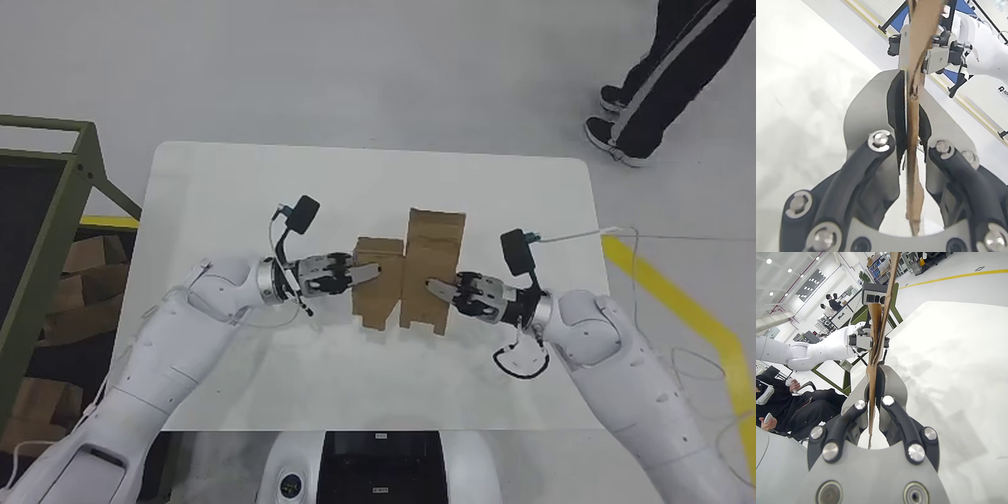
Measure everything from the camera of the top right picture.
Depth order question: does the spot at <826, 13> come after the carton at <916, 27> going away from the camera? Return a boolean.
true

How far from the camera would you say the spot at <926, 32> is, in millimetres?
89 millimetres

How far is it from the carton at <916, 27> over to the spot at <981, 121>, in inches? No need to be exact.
150 inches

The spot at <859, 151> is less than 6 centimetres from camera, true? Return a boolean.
false

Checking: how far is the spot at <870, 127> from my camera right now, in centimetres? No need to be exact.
10 centimetres

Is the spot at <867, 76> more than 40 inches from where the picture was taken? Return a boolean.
false

